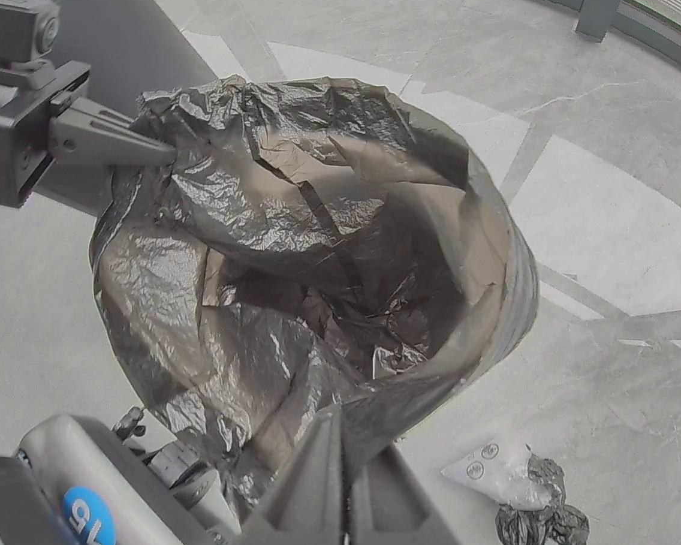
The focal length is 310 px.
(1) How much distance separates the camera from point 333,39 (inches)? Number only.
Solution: 23.7
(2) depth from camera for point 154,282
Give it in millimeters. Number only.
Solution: 162
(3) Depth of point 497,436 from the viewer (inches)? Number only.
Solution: 15.7
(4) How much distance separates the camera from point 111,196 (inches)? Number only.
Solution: 6.1
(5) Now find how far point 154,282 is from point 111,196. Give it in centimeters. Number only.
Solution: 5.8
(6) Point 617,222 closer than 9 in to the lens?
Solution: no
